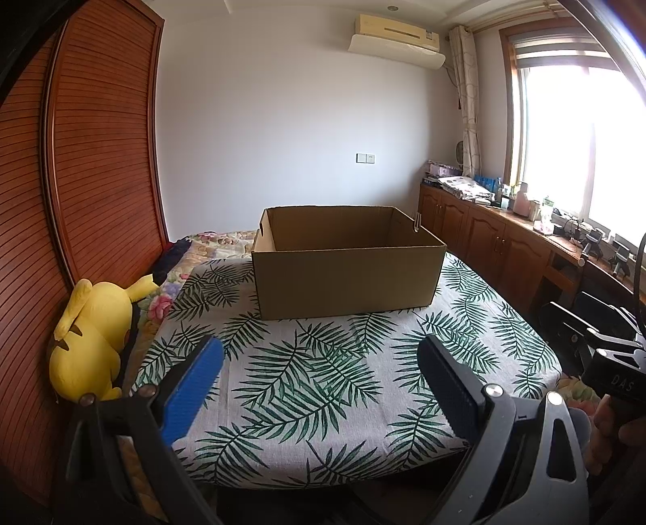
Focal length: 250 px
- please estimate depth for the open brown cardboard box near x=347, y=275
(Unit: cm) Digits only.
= 36.1
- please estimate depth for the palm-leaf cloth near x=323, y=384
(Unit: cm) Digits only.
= 28.2
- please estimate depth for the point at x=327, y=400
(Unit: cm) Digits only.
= 26.1
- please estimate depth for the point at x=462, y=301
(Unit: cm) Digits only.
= 43.4
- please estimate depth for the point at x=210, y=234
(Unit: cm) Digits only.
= 139.8
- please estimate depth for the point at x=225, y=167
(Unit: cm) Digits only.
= 191.0
